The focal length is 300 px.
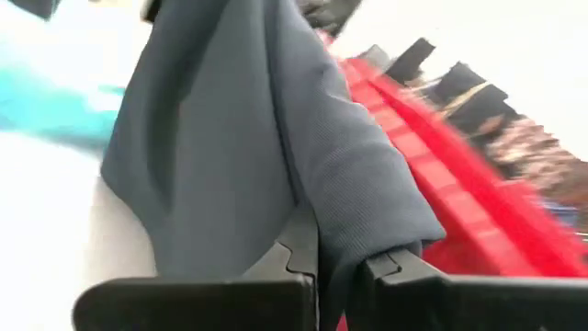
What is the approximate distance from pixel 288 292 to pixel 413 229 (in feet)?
0.175

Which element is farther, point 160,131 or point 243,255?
point 160,131

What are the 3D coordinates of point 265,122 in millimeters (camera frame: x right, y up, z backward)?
(-12, 18, -119)

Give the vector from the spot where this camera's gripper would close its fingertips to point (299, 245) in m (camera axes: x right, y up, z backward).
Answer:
(-0.010, 0.000, 0.037)

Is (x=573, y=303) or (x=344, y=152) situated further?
(x=344, y=152)

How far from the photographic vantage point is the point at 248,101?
0.414 feet

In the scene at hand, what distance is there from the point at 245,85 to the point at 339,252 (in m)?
0.083

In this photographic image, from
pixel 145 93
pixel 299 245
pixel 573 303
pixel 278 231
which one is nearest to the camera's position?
pixel 573 303

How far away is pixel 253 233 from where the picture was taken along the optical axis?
0.119m

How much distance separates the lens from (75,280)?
0.720ft

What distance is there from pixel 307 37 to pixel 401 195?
0.078 m

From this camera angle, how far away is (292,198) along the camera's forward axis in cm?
10.9

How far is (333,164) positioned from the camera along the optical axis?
0.308 feet

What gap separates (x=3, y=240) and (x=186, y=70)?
0.620ft

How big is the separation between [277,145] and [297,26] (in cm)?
5.5

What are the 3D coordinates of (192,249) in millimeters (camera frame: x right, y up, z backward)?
(-50, -40, -144)

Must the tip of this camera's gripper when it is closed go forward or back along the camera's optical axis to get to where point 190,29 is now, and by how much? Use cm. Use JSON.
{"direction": "forward", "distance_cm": 4.3}

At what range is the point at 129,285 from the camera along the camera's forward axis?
0.114 feet

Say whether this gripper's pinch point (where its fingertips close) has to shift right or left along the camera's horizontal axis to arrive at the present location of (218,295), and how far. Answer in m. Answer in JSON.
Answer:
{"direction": "left", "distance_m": 0.020}

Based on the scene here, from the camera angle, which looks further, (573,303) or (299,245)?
(299,245)

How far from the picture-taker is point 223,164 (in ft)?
0.429

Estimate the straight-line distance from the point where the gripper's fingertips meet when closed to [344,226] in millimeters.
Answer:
27

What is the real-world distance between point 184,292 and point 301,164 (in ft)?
0.236

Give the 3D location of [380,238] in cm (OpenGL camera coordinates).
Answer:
(2.2, -1.8, -7.6)

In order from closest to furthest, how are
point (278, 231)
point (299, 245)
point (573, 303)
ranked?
point (573, 303) → point (299, 245) → point (278, 231)

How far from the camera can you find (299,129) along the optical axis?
10.7 cm

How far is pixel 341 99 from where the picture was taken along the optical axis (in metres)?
0.108
